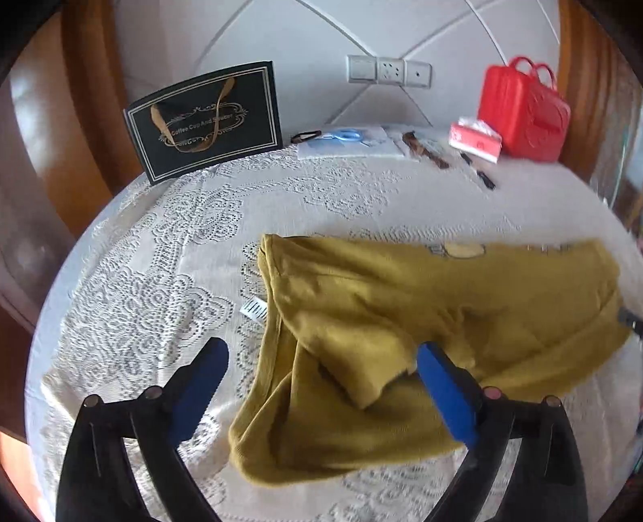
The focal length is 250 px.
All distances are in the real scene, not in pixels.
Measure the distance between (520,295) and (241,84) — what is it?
48.8 cm

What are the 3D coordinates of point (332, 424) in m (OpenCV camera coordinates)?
(0.007, 0.100, 0.128)

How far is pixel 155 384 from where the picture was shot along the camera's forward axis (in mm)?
163

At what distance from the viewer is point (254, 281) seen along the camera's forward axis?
0.769 feet

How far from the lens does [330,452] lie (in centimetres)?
11.7

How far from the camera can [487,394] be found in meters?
0.063

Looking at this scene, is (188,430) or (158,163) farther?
(158,163)

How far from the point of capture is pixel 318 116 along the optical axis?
62.7 centimetres

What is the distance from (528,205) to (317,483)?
48.3 cm

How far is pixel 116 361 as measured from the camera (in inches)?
6.79

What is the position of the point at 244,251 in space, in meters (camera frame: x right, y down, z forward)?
(-0.084, -0.011, 0.261)

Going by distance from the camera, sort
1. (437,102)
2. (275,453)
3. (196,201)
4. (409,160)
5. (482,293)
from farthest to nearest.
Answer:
1. (437,102)
2. (409,160)
3. (196,201)
4. (482,293)
5. (275,453)

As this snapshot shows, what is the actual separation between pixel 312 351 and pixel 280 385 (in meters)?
0.035

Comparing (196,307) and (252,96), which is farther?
(252,96)

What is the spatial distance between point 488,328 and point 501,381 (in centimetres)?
5.0

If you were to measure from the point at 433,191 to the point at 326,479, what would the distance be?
1.173 feet

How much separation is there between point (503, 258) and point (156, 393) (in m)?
0.318

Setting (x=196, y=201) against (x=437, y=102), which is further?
(x=437, y=102)

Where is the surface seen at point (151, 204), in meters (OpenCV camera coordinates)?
(-0.296, -0.103, 0.352)

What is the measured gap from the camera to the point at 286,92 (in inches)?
22.12

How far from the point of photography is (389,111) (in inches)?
24.61

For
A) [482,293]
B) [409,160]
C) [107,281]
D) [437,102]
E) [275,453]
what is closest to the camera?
[275,453]

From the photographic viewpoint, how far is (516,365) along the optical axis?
0.148 m
